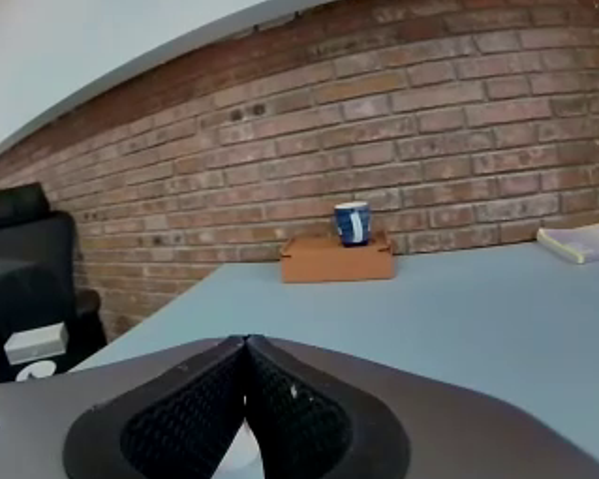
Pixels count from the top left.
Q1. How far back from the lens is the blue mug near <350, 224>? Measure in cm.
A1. 60.1 centimetres

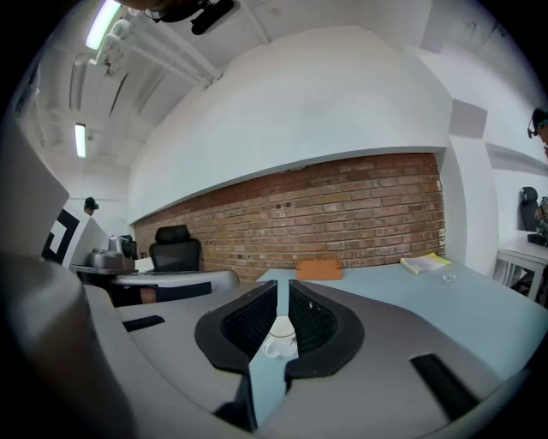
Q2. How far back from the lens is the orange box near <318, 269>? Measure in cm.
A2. 63.3 centimetres

